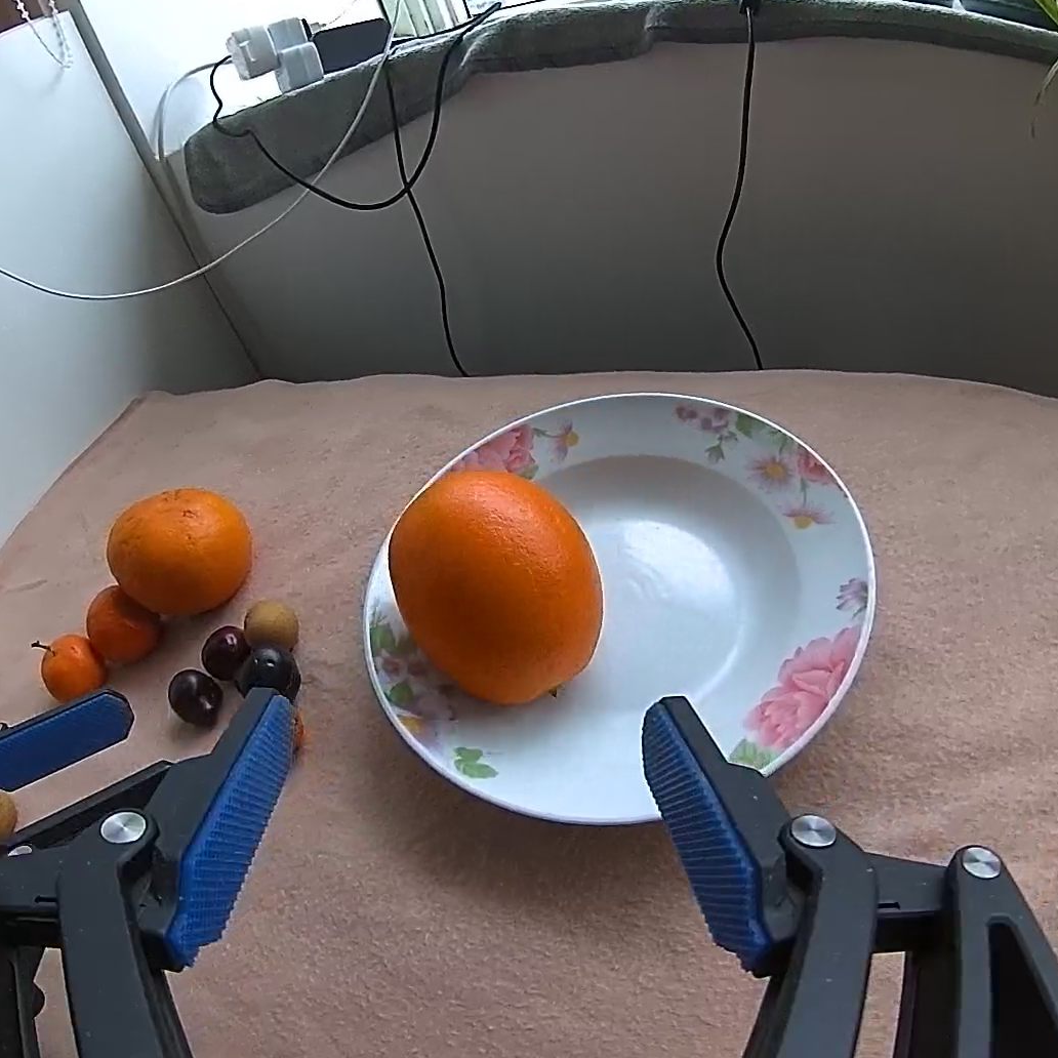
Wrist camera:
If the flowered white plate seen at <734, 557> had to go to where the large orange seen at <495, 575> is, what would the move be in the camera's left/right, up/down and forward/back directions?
9.3cm left, 0.4cm down, 4.2cm back
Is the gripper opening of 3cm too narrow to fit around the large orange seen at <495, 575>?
Yep
